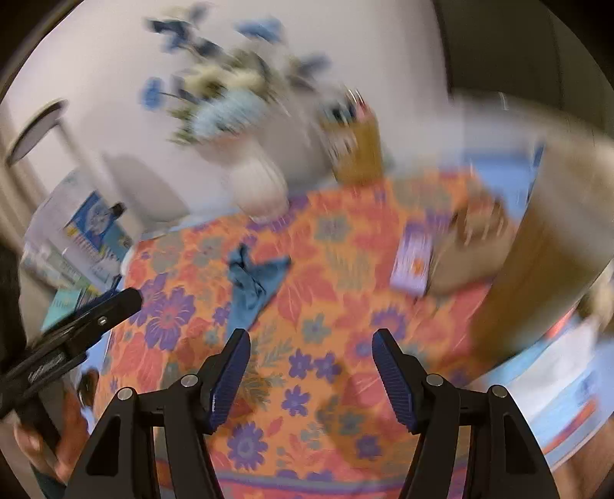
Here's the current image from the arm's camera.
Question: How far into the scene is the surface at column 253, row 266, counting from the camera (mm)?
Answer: 339 mm.

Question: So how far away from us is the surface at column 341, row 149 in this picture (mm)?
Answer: 347 mm.

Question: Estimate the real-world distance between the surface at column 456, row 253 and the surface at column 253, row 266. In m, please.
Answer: 0.265 m.

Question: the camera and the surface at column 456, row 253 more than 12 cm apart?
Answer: Yes.

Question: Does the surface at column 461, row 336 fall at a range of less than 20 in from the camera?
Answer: Yes.

